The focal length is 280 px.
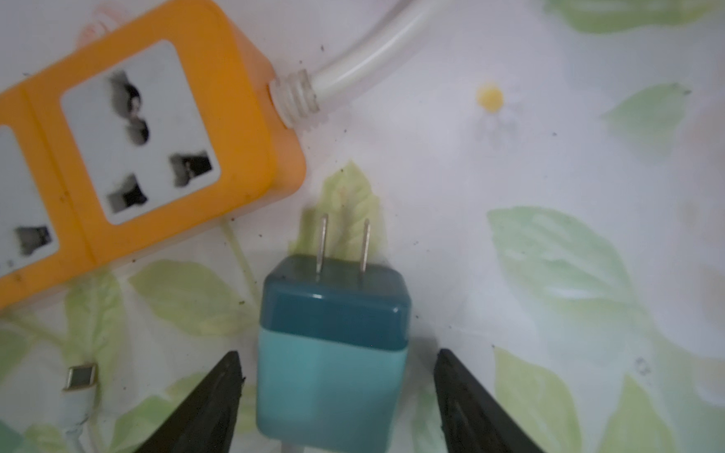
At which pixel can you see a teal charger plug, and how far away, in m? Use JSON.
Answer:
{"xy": [332, 357], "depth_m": 0.079}

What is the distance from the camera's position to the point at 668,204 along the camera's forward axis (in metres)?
0.094

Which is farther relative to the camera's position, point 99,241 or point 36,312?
point 36,312

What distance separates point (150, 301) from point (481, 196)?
0.126m

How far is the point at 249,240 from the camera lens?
99 mm

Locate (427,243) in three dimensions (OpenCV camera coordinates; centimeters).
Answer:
(2.2, 0.5, 9.8)

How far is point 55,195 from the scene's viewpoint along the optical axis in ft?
0.219

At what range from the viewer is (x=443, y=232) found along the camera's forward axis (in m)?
0.097

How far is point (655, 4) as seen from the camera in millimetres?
87

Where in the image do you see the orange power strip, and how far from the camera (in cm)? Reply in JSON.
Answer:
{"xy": [124, 151], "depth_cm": 6.5}

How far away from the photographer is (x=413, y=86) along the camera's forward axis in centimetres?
9.1

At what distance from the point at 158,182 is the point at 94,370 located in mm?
95

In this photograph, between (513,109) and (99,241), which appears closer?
(99,241)

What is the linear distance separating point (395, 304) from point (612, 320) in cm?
7.6

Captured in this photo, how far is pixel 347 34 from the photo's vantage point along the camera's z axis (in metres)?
0.090

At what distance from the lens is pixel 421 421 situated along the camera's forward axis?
10.6cm

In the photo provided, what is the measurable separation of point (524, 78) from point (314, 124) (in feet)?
0.225

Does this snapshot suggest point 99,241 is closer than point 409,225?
Yes

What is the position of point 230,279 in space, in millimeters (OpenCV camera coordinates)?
(-49, 18, 101)
